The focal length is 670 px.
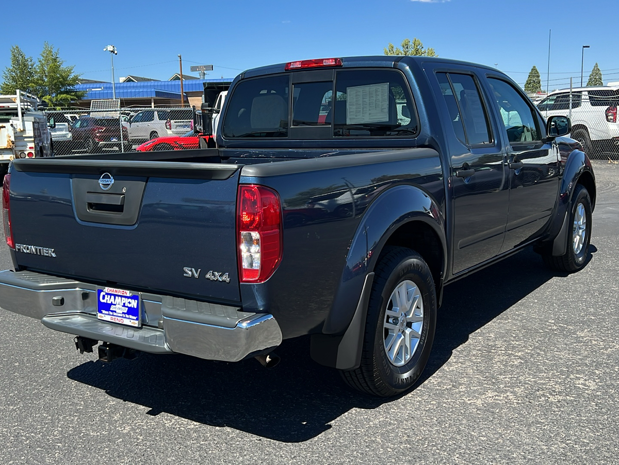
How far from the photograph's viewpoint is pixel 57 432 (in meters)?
3.41

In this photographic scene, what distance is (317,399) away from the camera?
3.86 meters

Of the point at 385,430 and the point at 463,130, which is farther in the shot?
the point at 463,130

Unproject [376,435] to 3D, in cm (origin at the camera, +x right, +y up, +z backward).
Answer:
(34, -102, -341)

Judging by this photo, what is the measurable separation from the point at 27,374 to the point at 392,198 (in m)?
2.55

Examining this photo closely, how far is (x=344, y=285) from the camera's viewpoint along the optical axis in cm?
336

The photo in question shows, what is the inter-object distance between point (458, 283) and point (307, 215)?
3735 millimetres

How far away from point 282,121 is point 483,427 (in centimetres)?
264

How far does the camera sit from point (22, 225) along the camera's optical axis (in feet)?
12.2

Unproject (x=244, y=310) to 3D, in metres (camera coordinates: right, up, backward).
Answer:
(-0.29, -0.35, -3.01)

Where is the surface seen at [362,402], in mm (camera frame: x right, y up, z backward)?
(299, -961, -3835)

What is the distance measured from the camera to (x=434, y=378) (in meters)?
4.16

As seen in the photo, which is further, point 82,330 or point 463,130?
point 463,130

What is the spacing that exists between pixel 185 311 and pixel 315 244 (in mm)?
682

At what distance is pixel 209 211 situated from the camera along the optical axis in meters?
2.98

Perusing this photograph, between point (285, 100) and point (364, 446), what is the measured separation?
2707mm

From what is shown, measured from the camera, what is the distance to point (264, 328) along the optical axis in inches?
117

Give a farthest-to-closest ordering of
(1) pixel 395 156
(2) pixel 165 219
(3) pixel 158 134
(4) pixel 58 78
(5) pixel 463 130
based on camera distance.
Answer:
(4) pixel 58 78, (3) pixel 158 134, (5) pixel 463 130, (1) pixel 395 156, (2) pixel 165 219

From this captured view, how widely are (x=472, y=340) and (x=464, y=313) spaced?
659 millimetres

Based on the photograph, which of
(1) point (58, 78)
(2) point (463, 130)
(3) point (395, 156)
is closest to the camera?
(3) point (395, 156)

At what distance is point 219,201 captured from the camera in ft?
9.68

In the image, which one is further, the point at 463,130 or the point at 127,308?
the point at 463,130

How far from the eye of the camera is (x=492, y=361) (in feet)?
14.5
